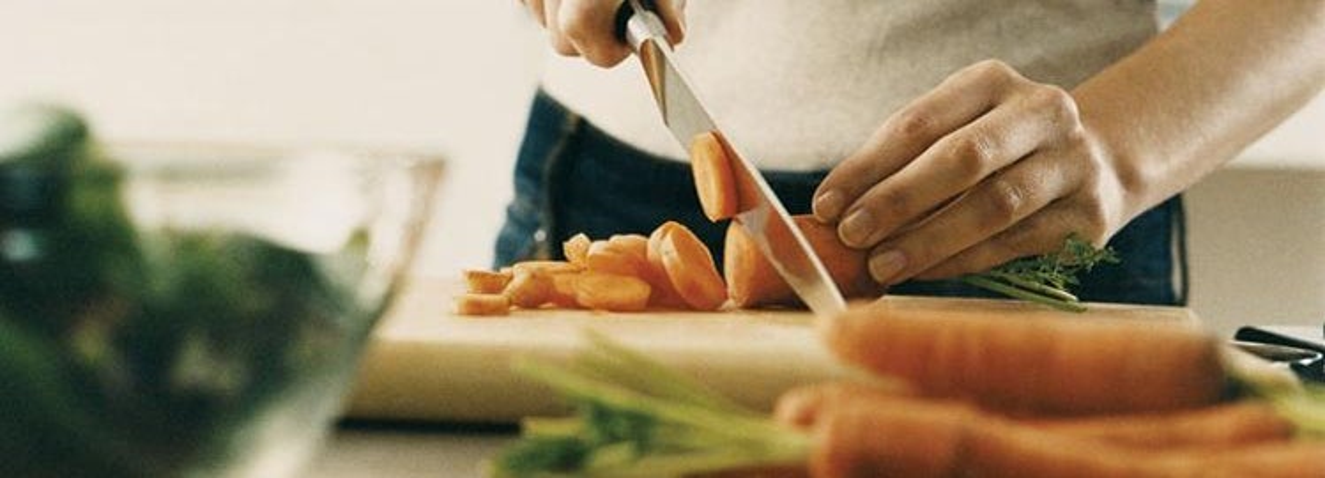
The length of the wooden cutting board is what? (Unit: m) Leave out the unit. 0.40
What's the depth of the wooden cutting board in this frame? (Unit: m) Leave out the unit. 1.23
